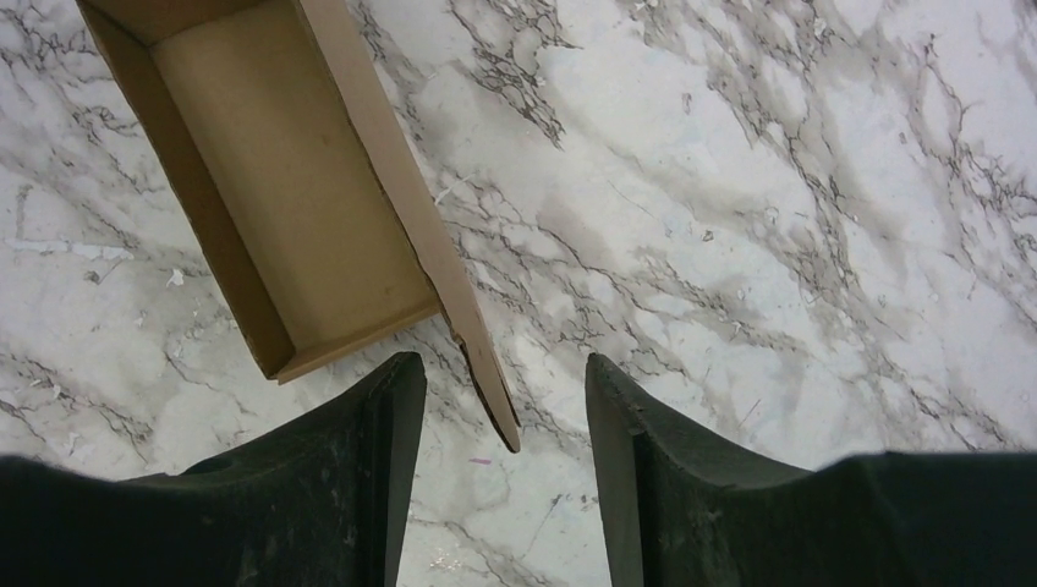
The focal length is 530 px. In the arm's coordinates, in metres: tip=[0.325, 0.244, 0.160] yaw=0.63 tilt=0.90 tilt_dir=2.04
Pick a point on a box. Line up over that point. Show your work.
Box: pixel (246, 76)
Going straight down, the gripper lands at: (461, 334)
Gap right in the image ~ -0.108 m
Gap up in the image ~ 0.132 m
Image right, in the arm's axes = (cos(yaw), sin(yaw)) = (cos(0.63), sin(0.63)) = (0.808, 0.589)
Image up, in the arm's axes = (-sin(yaw), cos(yaw)) = (-0.589, 0.808)
Move = gap right * image right + gap up * image up = -0.108 * (0.808, 0.589) + 0.132 * (-0.589, 0.808) = (-0.165, 0.043) m
Goal = tip + move = (0.325, 0.244) + (-0.165, 0.043) = (0.160, 0.287) m
Length of the move = sqrt((-0.165)**2 + 0.043**2) = 0.171 m
Lined up already (within 0.02 m)? 0.171 >= 0.02, so no
